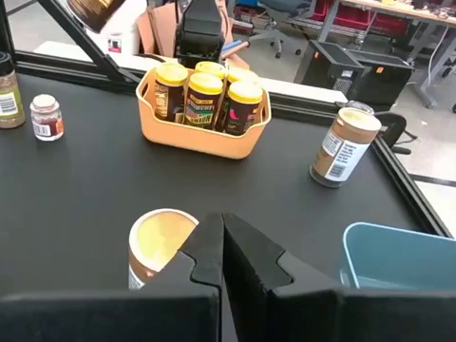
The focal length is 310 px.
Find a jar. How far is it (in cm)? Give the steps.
Location: (47, 120)
Endpoints: (42, 94), (51, 140)
Apparent size = sqrt((51 - 42)**2 + (140 - 94)**2) = 47 px
True size ~ 6.6 cm
Distance = focal length * true size / apparent size = 310 * 6.6 / 47 = 43.5 cm
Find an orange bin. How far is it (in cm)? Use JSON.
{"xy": [174, 134], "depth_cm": 46.7}
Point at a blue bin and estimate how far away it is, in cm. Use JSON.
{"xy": [397, 257], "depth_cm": 33.4}
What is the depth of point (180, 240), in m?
0.230
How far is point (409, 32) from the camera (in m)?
3.730
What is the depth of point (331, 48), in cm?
221.9
